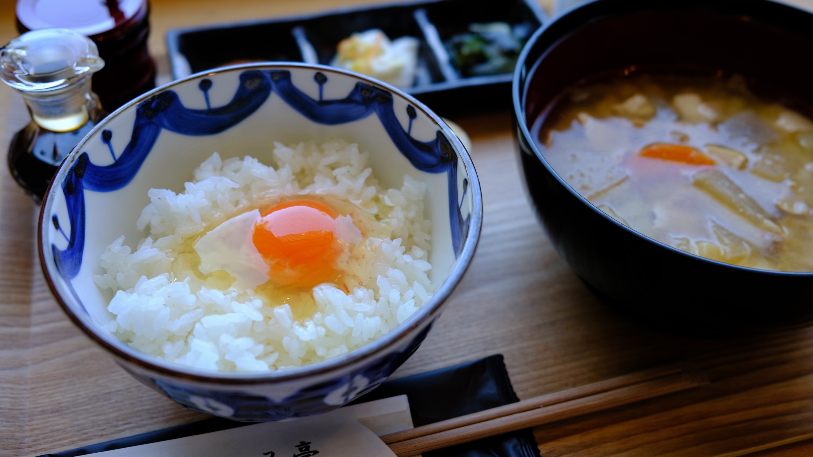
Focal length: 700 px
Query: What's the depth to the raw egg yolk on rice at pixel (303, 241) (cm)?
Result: 21.9 centimetres
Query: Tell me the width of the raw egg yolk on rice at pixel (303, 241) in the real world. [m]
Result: 0.034 metres
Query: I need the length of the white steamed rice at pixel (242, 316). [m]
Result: 0.094 metres
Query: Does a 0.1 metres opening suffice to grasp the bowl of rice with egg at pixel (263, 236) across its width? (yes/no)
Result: no
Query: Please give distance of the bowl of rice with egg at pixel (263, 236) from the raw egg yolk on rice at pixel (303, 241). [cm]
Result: 1.4 centimetres
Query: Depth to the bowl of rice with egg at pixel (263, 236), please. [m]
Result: 0.222 metres
